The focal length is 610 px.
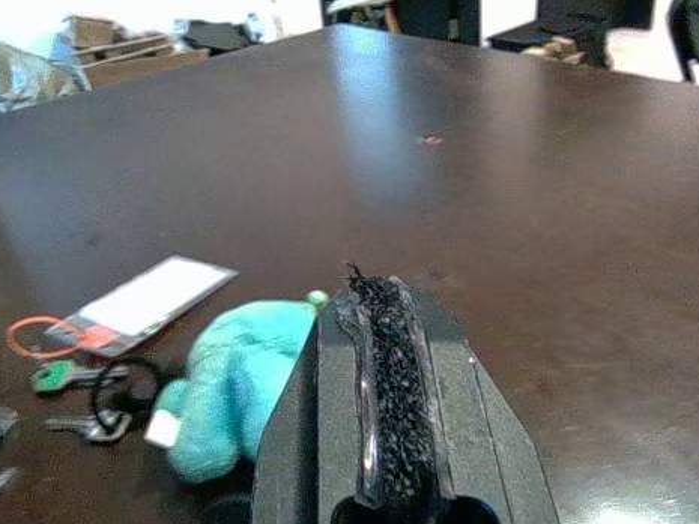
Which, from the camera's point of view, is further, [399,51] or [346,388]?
[399,51]

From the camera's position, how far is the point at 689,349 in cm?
29.5

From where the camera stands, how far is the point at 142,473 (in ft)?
0.88

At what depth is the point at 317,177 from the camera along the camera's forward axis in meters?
0.51

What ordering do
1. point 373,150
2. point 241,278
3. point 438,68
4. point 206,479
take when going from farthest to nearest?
point 438,68 → point 373,150 → point 241,278 → point 206,479

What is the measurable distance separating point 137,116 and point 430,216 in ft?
1.64

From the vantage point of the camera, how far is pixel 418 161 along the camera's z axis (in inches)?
20.38

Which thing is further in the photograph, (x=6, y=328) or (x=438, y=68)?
(x=438, y=68)

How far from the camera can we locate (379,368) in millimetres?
82

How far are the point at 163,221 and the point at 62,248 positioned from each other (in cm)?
7.9

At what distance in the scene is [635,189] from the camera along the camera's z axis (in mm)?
432

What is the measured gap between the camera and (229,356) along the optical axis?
10.51 inches

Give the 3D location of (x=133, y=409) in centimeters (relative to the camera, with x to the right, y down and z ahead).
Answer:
(-10.6, 7.2, 29.7)

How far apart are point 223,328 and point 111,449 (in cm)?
7.6

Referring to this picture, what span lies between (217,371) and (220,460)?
0.04 m

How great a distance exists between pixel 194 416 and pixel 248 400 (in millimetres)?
24

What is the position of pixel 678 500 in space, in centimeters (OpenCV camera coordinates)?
(11.7, 8.5, 23.1)

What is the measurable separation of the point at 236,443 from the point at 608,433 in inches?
5.94

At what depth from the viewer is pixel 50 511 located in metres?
0.26

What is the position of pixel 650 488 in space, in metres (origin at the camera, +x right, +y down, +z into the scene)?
(0.110, 0.083, 0.236)

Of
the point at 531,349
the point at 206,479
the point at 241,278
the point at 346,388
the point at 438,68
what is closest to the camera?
the point at 346,388

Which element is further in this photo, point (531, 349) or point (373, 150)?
point (373, 150)

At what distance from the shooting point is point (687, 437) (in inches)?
10.00
